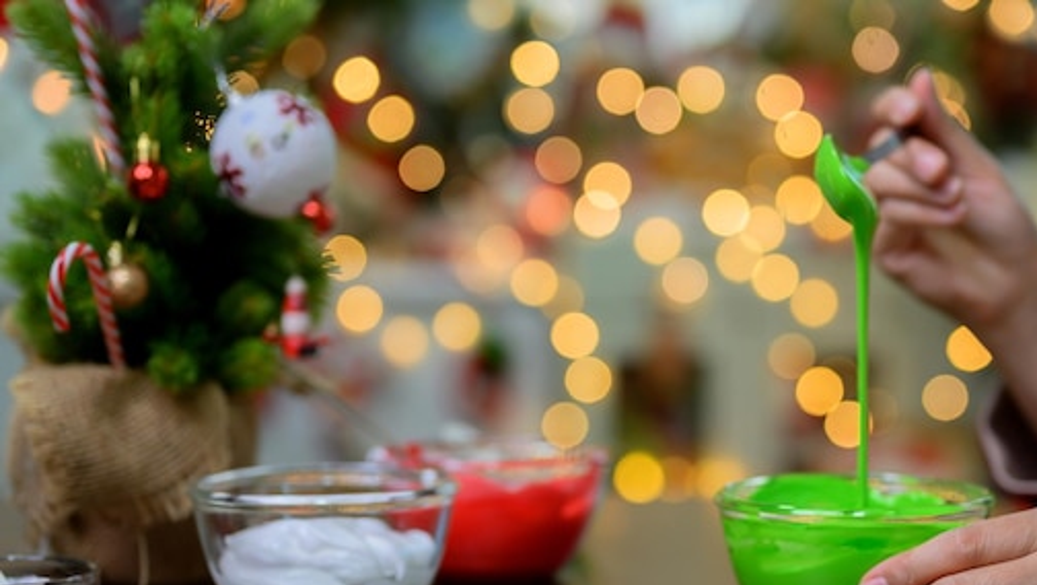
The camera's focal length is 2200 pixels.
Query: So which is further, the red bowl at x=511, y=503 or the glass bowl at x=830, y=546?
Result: the red bowl
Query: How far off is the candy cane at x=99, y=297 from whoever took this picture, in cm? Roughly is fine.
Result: about 107 cm
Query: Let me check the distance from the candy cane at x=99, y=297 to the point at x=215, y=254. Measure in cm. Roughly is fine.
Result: about 8 cm
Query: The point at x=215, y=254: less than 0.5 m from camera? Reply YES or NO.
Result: NO
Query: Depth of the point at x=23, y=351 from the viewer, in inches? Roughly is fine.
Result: about 45 in
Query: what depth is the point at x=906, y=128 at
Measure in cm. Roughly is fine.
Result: about 122 cm
